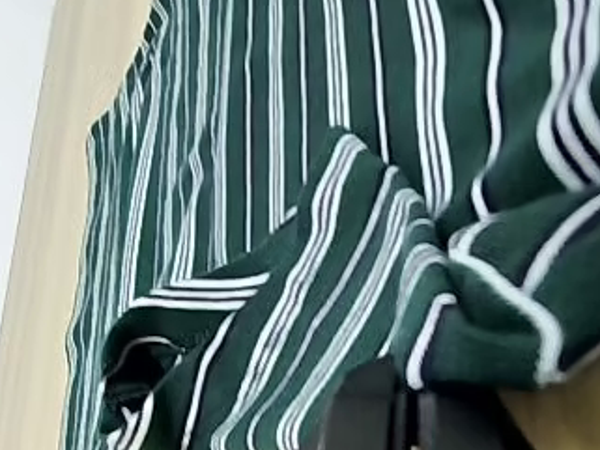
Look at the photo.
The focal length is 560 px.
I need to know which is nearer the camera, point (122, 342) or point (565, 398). point (565, 398)
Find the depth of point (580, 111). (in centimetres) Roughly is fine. 8 cm
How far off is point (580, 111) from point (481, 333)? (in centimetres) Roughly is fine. 4 cm
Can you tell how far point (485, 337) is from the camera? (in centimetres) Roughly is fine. 8 cm
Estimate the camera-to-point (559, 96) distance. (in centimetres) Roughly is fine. 9 cm
